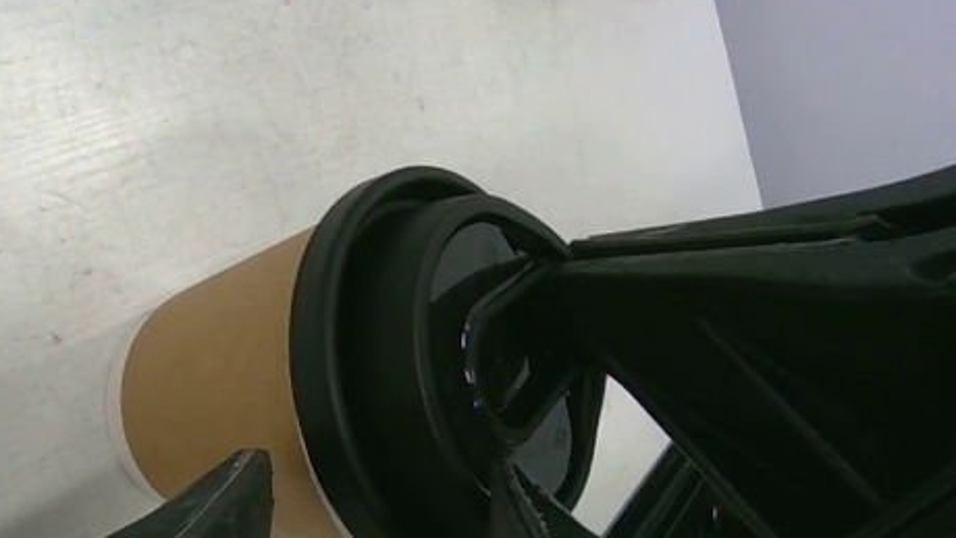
Prompt: Can you tell me whether the kraft-brown paper cup at (217, 393) is more than 3 cm from the gripper's fingertips in a straight line?
Response: yep

Prompt: The kraft-brown paper cup at (217, 393) stays where it is. Does the black lid at (377, 393) need to be moved left or right to reach it?
Response: left

